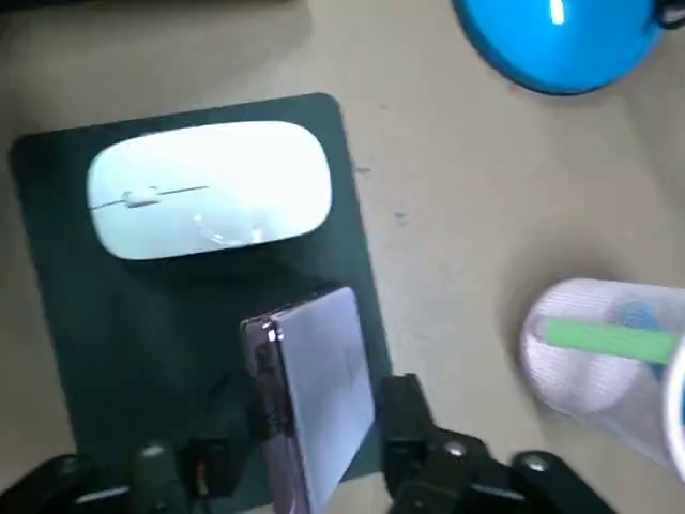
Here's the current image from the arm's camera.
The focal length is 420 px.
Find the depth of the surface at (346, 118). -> Somewhere near 22.3 centimetres.
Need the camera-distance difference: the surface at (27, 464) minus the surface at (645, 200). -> Estimated -5.7 centimetres.
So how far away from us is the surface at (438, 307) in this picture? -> I'd say 23.3 centimetres.
